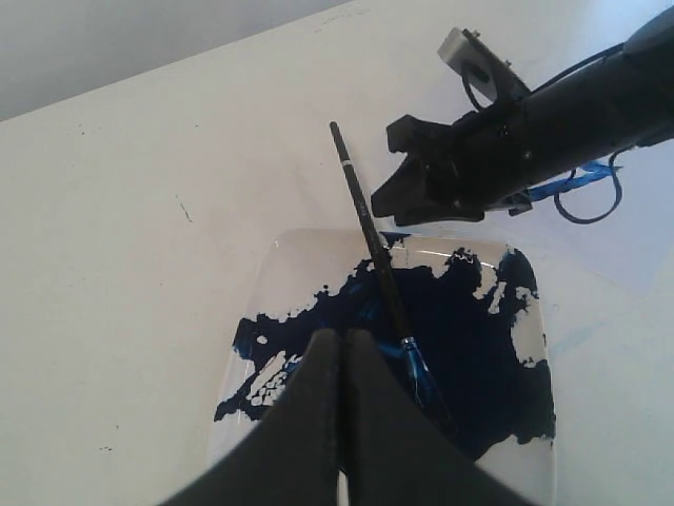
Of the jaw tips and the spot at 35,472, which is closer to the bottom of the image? The spot at 35,472.
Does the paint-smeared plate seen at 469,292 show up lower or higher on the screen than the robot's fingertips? Higher.
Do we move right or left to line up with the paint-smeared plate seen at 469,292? right
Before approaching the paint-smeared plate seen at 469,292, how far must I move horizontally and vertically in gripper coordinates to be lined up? 11.2 centimeters right, 13.4 centimeters down.
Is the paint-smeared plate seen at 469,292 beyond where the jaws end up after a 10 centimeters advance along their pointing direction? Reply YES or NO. YES.
